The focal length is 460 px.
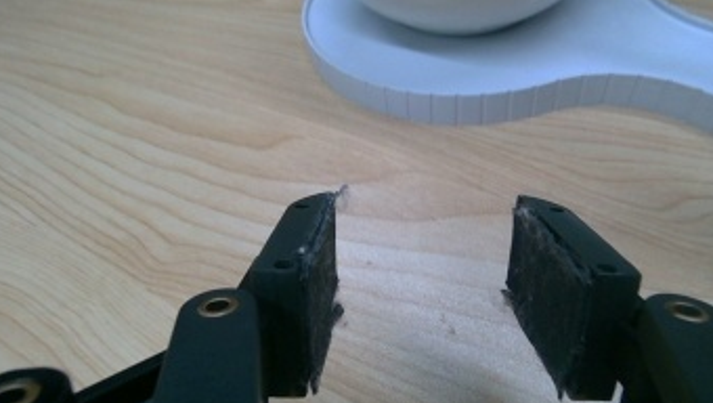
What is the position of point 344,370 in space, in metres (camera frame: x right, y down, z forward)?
(-0.003, 0.049, 0.132)

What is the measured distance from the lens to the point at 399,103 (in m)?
0.192

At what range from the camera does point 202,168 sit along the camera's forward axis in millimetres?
198

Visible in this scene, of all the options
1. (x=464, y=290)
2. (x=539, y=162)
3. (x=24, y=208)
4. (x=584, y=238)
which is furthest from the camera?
(x=24, y=208)

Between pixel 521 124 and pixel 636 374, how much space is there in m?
0.131

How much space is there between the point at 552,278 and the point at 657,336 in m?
0.023

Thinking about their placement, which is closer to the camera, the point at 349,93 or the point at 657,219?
the point at 657,219

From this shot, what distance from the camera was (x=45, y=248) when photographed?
0.185 metres

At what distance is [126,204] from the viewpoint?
19.2 cm

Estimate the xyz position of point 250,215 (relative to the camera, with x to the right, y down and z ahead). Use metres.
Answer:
(-0.040, 0.005, 0.177)

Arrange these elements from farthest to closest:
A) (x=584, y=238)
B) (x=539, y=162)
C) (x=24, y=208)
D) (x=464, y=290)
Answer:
(x=24, y=208), (x=539, y=162), (x=464, y=290), (x=584, y=238)

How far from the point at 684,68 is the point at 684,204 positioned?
60mm

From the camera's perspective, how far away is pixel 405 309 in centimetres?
14.1

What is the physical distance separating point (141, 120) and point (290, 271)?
186mm

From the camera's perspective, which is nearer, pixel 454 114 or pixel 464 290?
pixel 464 290

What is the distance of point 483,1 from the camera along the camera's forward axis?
0.166 m

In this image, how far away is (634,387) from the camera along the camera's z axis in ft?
0.217

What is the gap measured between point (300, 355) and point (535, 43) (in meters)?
0.172

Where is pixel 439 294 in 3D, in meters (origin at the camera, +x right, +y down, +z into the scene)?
(0.026, 0.029, 0.142)

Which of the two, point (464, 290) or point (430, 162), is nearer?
point (464, 290)

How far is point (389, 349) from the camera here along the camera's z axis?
13.4cm

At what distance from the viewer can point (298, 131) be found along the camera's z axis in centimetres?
20.3

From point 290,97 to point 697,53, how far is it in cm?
17.3
